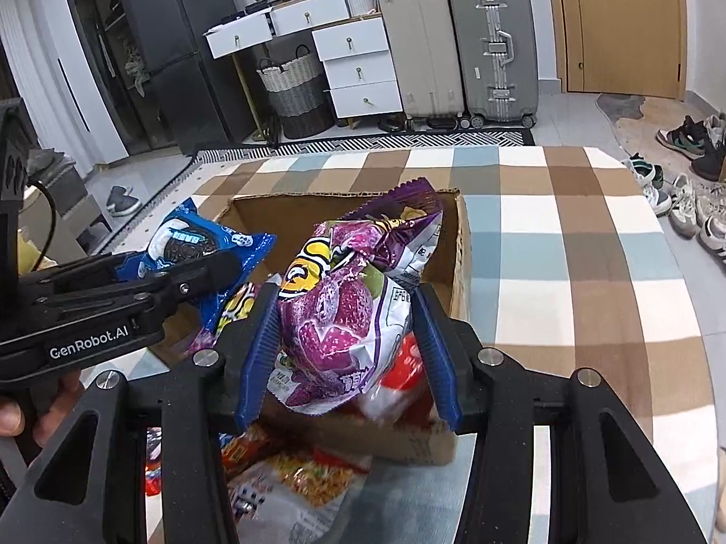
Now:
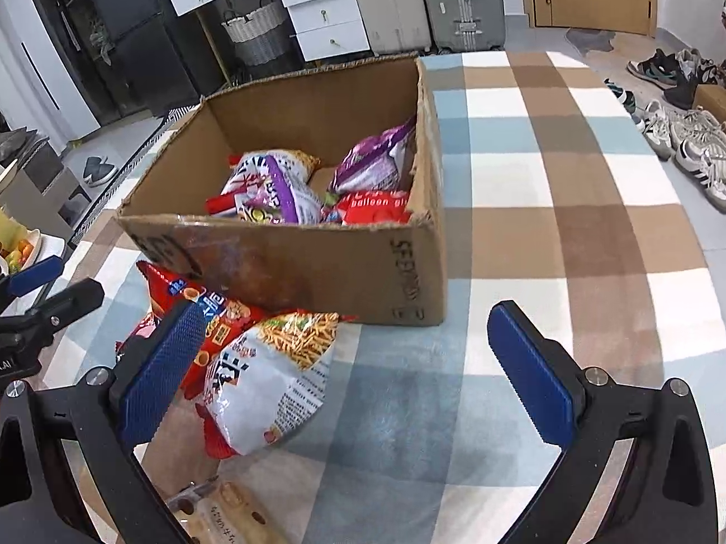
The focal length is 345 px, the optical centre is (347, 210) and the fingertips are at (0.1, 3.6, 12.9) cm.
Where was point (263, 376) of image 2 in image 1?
[279, 510]
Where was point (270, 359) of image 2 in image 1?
[286, 496]
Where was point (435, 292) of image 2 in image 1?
[446, 454]
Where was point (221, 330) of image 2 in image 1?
[238, 450]
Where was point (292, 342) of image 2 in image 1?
[308, 487]
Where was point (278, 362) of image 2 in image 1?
[293, 498]
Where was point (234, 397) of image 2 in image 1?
[252, 526]
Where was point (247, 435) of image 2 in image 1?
out of view
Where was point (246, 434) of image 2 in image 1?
out of view
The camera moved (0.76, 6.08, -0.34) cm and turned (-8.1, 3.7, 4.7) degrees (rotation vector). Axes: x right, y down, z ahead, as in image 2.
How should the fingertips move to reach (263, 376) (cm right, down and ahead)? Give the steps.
In image 1: (279, 510)
Lens distortion: too large to triangulate
Depth by eye ≈ 14.8 cm
Right of the camera ≈ -4.0 cm
Down from the camera ≈ 8.0 cm
Offset = (right, down, depth) − fingertips = (-4.0, 8.0, 14.8) − (0.1, 3.6, 12.9) = (-4.1, 4.4, 1.9) cm
Between the fingers? no
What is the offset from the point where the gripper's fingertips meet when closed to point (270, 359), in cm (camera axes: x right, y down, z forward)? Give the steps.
In image 1: (286, 496)
Lens distortion: too large to triangulate
Depth by eye ≈ 15.3 cm
Right of the camera ≈ -3.7 cm
Down from the camera ≈ 7.3 cm
Offset = (right, down, depth) − fingertips = (-3.7, 7.3, 15.3) − (0.1, 3.6, 12.9) = (-3.8, 3.7, 2.4) cm
Between the fingers? no
